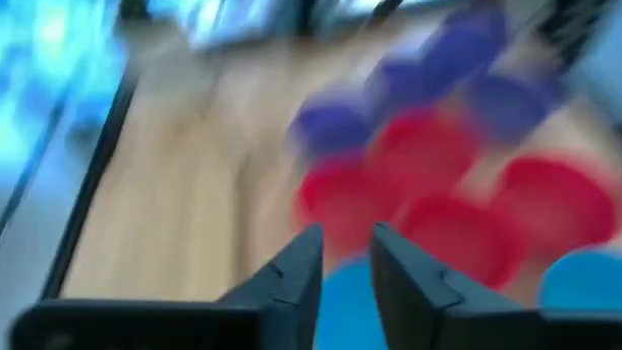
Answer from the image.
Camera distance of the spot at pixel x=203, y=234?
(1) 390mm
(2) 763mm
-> 1
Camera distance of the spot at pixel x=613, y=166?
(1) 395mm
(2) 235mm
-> 1
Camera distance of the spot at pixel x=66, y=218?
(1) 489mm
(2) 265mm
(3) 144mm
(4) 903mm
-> 1
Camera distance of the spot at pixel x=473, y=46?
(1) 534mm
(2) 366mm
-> 1
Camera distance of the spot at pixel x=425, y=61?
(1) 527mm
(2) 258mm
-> 1
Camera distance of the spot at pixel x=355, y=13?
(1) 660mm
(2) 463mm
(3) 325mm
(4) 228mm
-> 1
